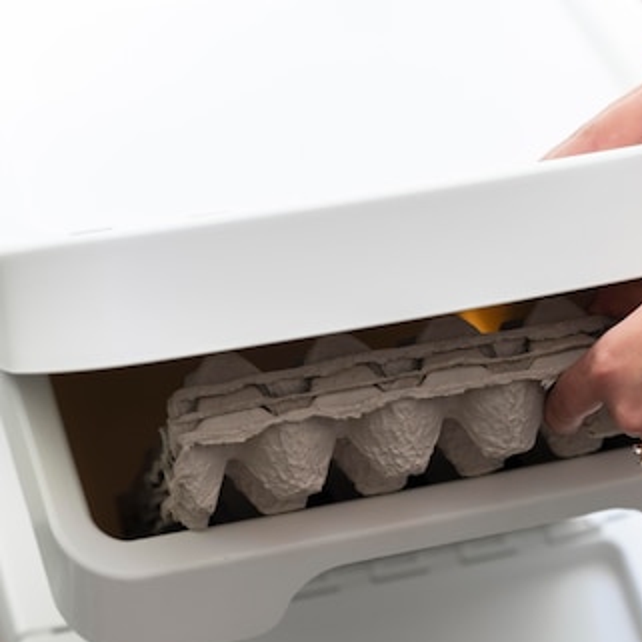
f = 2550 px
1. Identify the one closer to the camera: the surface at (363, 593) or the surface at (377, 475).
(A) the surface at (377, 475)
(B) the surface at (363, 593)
A
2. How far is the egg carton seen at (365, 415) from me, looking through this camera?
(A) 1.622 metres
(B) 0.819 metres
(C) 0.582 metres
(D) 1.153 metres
D
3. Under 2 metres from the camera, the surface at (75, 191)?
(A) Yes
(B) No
A
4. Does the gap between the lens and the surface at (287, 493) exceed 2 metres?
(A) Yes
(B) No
B
